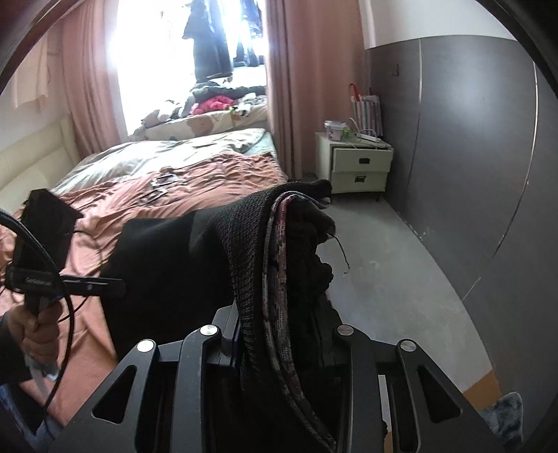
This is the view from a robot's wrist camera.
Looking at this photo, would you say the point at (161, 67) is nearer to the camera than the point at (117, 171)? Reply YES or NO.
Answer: NO
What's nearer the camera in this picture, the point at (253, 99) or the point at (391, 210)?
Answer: the point at (391, 210)
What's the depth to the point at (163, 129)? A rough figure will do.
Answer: 1.4 metres
